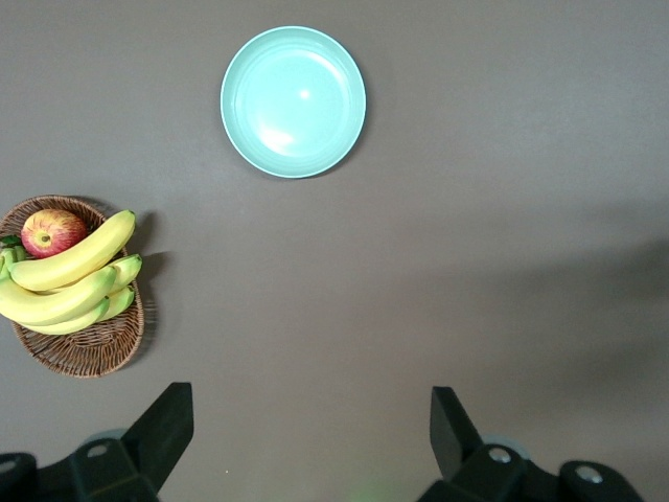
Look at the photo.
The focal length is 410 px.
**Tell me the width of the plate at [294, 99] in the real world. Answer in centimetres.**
19.7

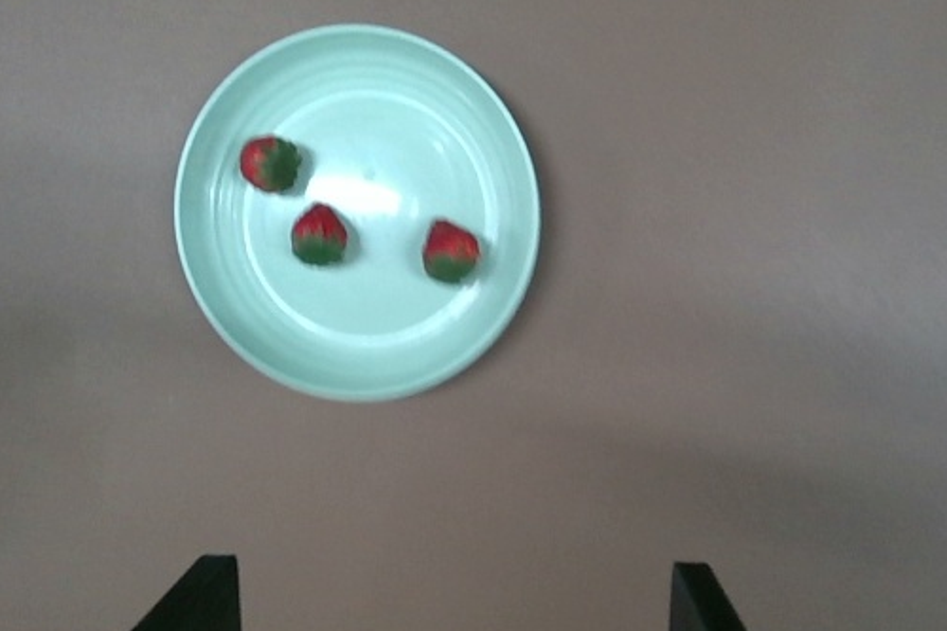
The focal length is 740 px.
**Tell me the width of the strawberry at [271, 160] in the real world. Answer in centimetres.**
3.1

